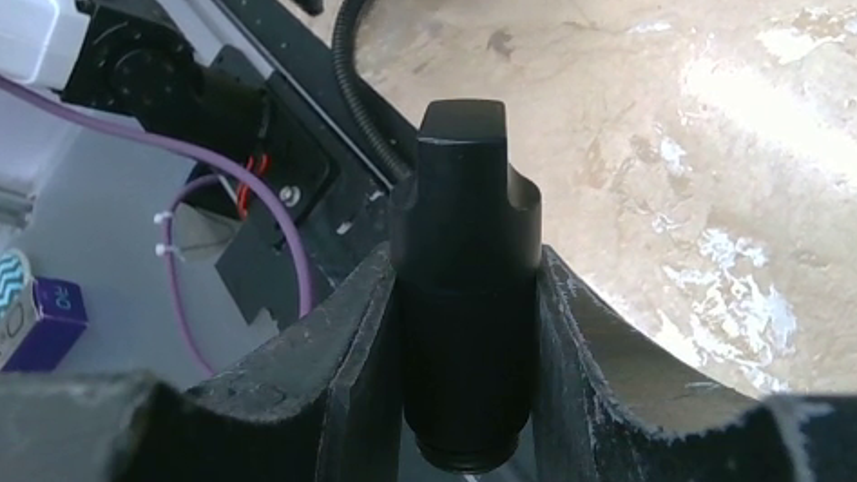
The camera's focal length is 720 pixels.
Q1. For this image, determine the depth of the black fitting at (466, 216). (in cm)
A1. 10.8 cm

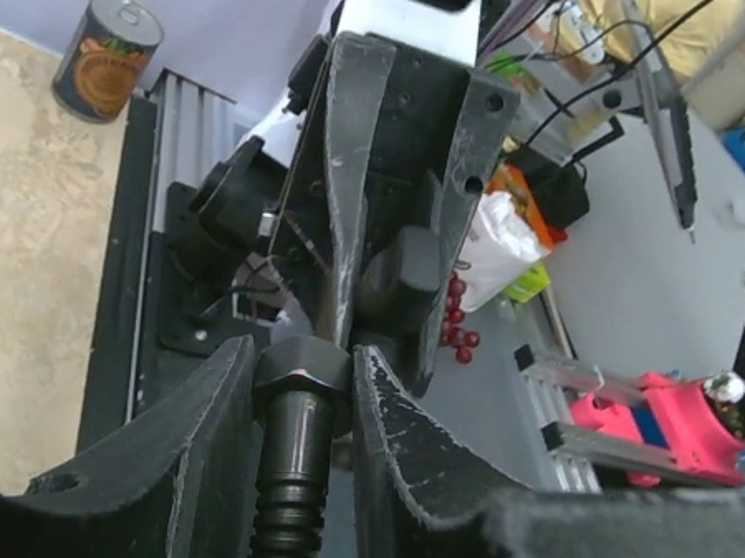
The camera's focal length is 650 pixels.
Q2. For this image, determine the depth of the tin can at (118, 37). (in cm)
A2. 59.3 cm

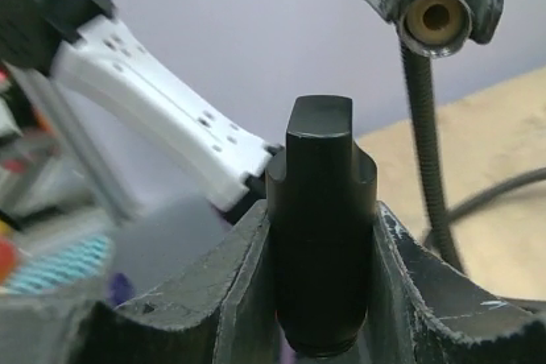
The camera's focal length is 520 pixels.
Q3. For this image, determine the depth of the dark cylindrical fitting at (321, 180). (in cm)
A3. 10.7 cm

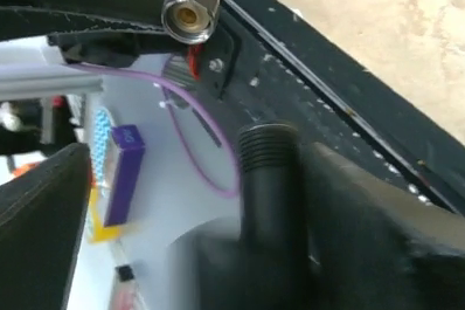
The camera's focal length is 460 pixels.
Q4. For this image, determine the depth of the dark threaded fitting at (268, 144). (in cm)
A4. 13.3 cm

